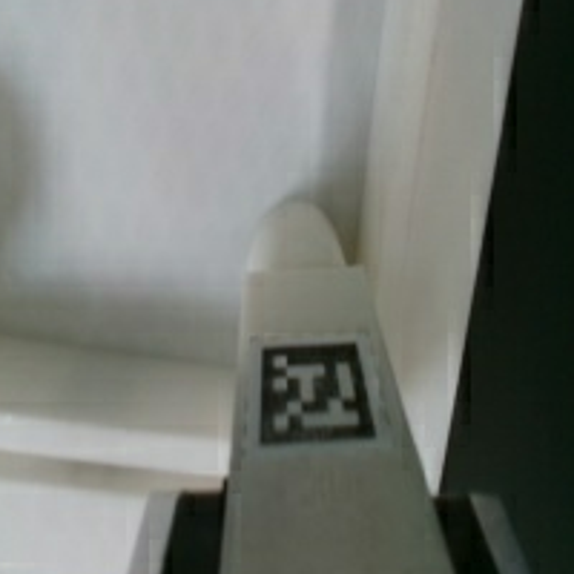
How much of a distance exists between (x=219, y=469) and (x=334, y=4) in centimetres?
8.3

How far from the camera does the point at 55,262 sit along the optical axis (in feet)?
0.47

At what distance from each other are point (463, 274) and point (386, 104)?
3.3 cm

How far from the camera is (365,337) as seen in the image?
0.09 meters

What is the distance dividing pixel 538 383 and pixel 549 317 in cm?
1.5

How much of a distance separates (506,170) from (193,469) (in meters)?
0.11

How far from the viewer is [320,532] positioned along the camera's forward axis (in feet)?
0.21

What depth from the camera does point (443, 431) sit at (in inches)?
5.21

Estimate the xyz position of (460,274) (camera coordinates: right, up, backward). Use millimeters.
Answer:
(47, 2, -122)

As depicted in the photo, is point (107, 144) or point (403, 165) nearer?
point (403, 165)

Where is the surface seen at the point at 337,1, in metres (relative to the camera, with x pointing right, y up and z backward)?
(0.015, 0.047, -0.131)

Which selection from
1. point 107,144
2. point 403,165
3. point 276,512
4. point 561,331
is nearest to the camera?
point 276,512

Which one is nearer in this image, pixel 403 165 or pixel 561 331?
pixel 403 165

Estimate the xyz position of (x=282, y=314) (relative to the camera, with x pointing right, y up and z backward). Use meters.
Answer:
(-0.001, -0.003, -0.093)

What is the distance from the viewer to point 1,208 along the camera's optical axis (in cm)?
13.8

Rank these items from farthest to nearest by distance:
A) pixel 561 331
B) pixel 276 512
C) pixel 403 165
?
1. pixel 561 331
2. pixel 403 165
3. pixel 276 512

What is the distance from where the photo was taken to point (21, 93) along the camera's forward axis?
0.13m

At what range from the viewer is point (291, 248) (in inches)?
5.07

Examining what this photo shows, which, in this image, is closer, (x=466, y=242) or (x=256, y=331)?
(x=256, y=331)

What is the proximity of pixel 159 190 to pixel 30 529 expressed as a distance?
6.7 cm

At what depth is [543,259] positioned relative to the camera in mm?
154

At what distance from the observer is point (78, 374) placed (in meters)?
0.14
